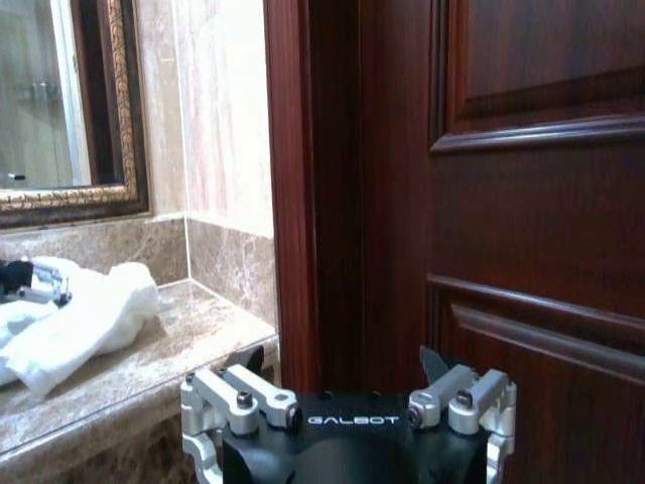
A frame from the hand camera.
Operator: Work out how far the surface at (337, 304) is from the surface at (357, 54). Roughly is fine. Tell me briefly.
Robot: Best guess: 11 inches.
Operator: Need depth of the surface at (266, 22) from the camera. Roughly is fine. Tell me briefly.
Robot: Depth: 18 inches.
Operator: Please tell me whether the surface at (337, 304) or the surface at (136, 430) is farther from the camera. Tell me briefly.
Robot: It's the surface at (337, 304).
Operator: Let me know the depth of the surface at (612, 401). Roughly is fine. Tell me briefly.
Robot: Estimated at 13 inches.
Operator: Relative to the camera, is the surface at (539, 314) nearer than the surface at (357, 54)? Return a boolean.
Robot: True
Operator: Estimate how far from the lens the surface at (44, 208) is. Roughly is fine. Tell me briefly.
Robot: Estimated at 24 inches.
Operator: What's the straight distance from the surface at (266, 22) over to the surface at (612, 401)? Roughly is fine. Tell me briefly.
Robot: ~21 inches
